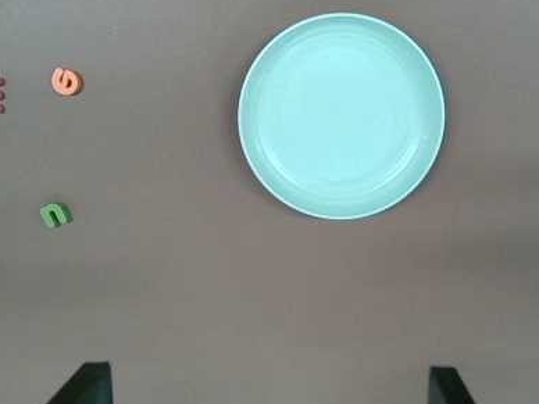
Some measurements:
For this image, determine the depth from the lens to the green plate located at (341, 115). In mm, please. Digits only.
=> 536
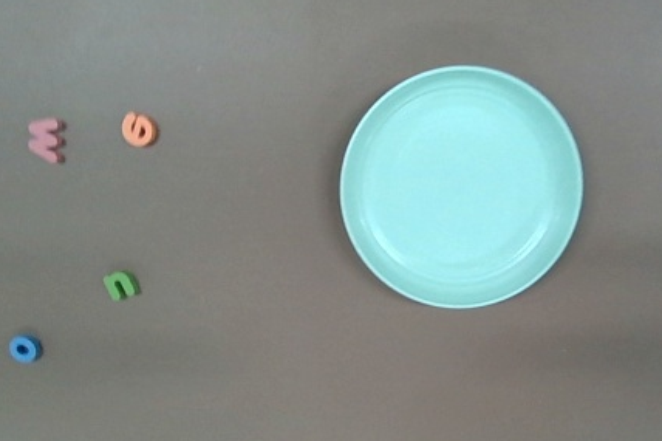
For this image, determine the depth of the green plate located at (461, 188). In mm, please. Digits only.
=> 510
